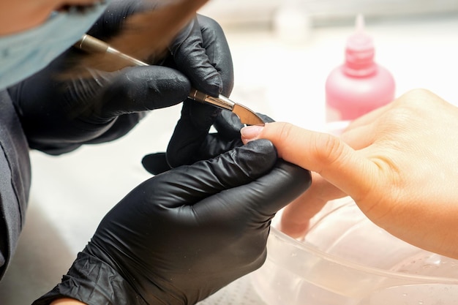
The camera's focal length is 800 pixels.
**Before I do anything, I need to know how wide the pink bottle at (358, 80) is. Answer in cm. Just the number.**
5.3

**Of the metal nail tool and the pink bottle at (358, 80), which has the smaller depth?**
metal nail tool

